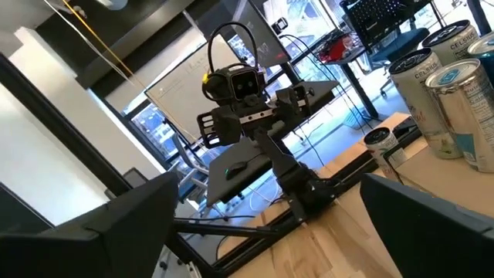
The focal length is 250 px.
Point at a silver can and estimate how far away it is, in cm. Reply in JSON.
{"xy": [411, 70], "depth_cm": 31.5}
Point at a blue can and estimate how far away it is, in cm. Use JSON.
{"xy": [481, 49], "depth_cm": 28.5}
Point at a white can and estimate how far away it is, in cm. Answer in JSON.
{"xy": [450, 41], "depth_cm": 31.2}
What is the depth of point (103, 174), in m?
0.603
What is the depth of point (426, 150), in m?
0.404
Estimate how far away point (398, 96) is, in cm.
266.3
